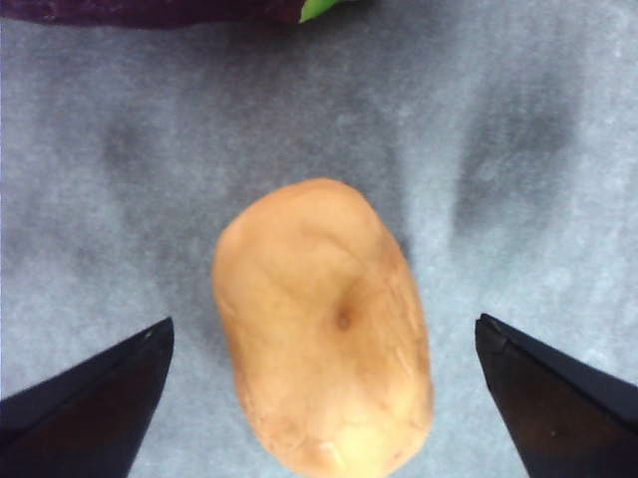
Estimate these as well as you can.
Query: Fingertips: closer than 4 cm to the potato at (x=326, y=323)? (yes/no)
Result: Yes.
